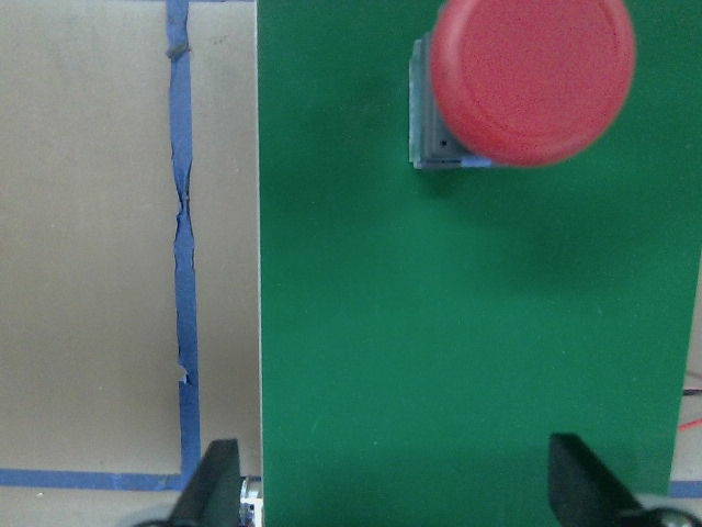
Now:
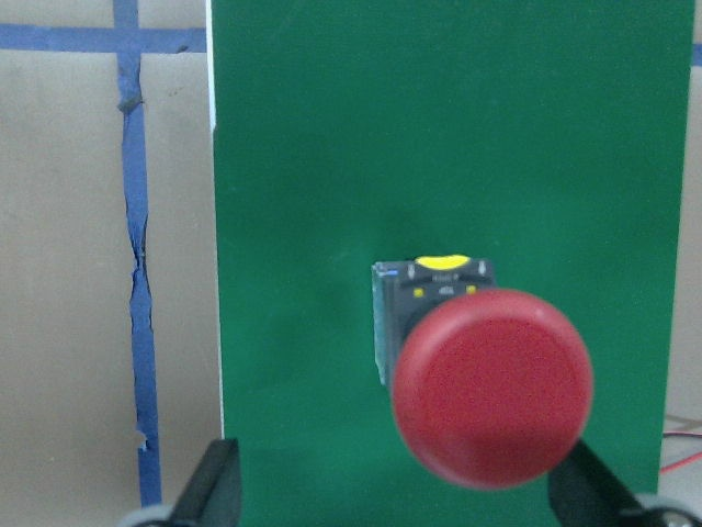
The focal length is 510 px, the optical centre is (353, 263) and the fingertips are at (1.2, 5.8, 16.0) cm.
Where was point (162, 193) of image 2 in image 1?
[206, 139]
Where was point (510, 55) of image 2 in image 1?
out of view
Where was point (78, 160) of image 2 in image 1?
[128, 106]
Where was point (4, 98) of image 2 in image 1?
[60, 44]
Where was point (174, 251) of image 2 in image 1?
[216, 196]
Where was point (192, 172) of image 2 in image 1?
[234, 119]
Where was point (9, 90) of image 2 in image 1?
[65, 37]
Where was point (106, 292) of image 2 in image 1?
[152, 234]
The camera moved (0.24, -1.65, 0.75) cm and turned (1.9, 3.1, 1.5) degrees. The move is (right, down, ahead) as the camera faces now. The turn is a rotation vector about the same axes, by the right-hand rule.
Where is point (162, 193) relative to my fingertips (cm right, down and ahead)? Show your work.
Match in image 1: (206, 139)
Lens distortion: small
Corrected for the turn = (206, 139) rotated by (-1.9, -3.1, -1.5) degrees = (174, 159)
Shift in y = 159 − 193 = -34 px
Pixels from centre = 159 − 263 = -104 px
Depth = (focal length × move down − pixels from centre × move ahead) ÷ shift = (510 × (-1.65) − (-104) × 0.75) ÷ (-34) = (-841.5 − (-78)) ÷ (-34) = -763.5 ÷ (-34) = 22.5 cm
Right of the camera = (x − centre x) × depth ÷ focal length = (162 − 353) × 22.5 ÷ 510 = -8.4 cm
Down from the camera = (y − centre y) × depth ÷ focal length = (193 − 263) × 22.5 ÷ 510 = -3.1 cm
Offset = (right, down, depth) − fingertips = (-8.4, -3.1, 22.5) − (1.2, 5.8, 16.0) = (-9.6, -8.9, 6.5) cm
Between the fingers? no
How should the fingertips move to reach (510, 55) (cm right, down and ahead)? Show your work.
Match in image 1: out of view, so can't triangulate
Estimated depth ≈ 15.7 cm
Right of the camera = (x − centre x) × depth ÷ focal length = (510 − 353) × 15.7 ÷ 510 = 4.8 cm
Down from the camera = (y − centre y) × depth ÷ focal length = (55 − 263) × 15.7 ÷ 510 = -6.4 cm
Offset = (right, down, depth) − fingertips = (4.8, -6.4, 15.7) − (1.2, 5.8, 16.0) = (3.6, -12.2, -0.3) cm
Between the fingers? no
